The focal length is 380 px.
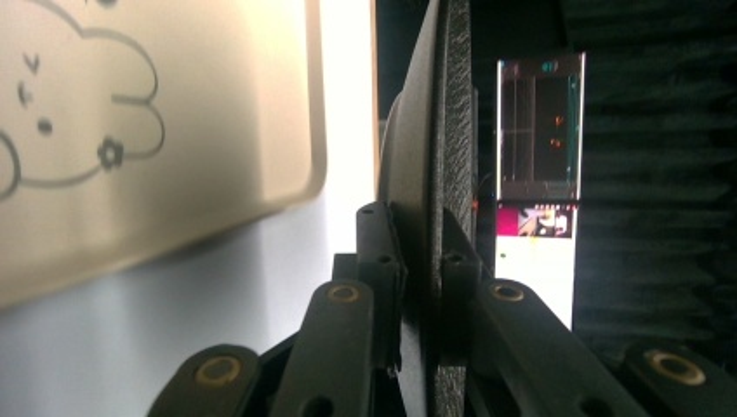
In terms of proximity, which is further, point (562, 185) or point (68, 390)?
point (562, 185)

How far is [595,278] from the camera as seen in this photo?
6.206ft

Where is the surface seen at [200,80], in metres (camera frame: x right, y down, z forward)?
(-0.085, -0.065, 0.191)

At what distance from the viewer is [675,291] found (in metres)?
1.815

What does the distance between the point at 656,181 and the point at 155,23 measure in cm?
218.0

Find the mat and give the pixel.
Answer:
(447, 174)

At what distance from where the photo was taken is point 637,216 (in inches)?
71.54

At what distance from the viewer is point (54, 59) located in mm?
126

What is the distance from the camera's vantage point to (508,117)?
62.87 inches

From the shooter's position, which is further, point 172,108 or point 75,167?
point 172,108

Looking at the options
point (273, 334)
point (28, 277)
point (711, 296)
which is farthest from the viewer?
point (711, 296)

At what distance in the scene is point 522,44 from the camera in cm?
153.9

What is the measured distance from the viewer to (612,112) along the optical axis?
177.9cm

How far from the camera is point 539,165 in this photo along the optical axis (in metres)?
1.589

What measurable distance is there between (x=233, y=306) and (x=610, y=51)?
2089 millimetres

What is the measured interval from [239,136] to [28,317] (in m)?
0.130

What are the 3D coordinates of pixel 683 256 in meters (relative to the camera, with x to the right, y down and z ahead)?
(1.511, 0.231, 1.792)

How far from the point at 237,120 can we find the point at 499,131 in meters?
1.561
